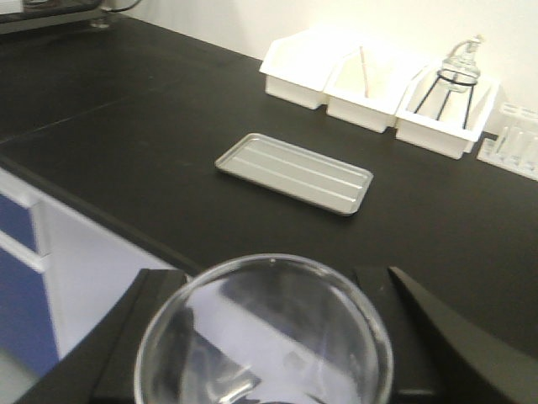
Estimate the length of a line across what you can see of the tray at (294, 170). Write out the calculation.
Physical size ≈ 23.8 cm
Opposite edges: (231, 148), (363, 195)
Size in pixels = √((363 − 231)² + (195 − 148)²) = 140 px
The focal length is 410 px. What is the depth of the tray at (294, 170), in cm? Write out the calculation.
Depth = focal length × physical size ÷ size in pixels = 410 × 23.8 ÷ 140 = 69.7 cm
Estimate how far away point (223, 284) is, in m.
0.106
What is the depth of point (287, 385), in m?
0.097
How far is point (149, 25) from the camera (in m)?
1.318
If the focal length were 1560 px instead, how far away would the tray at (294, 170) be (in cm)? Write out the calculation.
Depth = focal length × physical size ÷ size in pixels = 1560 × 23.8 ÷ 140 = 265.2 cm
